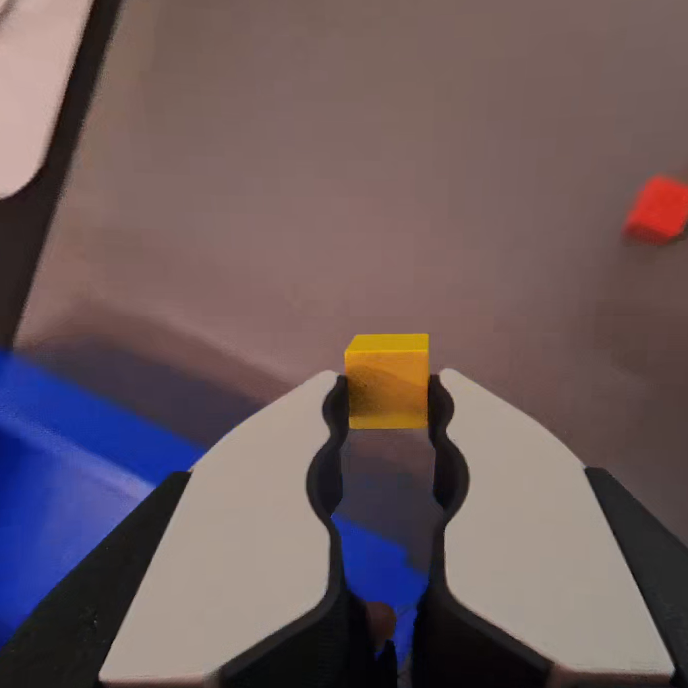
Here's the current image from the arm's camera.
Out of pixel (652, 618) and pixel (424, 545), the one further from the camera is pixel (424, 545).
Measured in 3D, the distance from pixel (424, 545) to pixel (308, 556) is 0.21 m.
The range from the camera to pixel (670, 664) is 0.06 m.
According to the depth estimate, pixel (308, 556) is 0.08 m from the camera.
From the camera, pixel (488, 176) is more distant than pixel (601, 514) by 0.19 m.
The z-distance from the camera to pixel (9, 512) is 0.33 m.
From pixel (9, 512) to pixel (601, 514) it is 0.35 m.
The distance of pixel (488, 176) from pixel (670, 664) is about 0.25 m.
